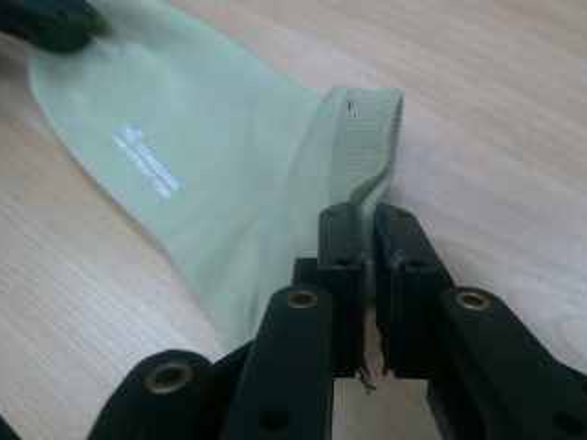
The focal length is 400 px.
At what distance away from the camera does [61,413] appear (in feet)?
0.450

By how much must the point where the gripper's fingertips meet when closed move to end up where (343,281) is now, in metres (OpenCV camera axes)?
(-0.008, 0.006, -0.034)

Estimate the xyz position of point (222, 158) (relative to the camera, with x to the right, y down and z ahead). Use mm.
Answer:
(-27, -24, 159)

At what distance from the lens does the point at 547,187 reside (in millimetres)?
138

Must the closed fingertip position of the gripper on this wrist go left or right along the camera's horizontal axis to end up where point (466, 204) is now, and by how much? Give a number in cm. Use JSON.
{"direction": "right", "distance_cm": 4.6}

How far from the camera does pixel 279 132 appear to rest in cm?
15.8

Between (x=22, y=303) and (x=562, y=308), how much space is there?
19.0cm

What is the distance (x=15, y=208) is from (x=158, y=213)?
0.217ft

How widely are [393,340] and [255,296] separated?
0.180 ft

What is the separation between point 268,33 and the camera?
0.186 m

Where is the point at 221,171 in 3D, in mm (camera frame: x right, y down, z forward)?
(-27, -19, 156)

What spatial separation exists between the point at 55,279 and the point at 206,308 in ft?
0.213

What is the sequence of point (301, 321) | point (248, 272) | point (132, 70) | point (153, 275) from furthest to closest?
1. point (132, 70)
2. point (153, 275)
3. point (248, 272)
4. point (301, 321)

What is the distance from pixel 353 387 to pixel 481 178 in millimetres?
88

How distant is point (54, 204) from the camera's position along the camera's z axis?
0.169m

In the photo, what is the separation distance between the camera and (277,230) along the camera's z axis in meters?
0.132

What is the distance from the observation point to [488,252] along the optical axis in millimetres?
133

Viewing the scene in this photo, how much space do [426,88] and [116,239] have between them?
0.452 feet

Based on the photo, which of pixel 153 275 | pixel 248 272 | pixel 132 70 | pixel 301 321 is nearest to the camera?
pixel 301 321

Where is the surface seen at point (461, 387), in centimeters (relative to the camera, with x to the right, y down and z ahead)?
(2.8, 2.8, 6.5)

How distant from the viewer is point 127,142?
0.554ft

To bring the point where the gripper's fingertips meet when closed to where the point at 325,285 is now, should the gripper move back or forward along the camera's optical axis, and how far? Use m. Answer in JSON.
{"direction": "back", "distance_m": 0.034}

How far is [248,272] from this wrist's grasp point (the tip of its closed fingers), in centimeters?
3.7

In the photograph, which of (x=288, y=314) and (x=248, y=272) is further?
(x=248, y=272)

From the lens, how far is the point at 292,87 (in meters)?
0.166

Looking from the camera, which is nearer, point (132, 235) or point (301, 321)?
point (301, 321)

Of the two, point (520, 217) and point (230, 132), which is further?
point (230, 132)
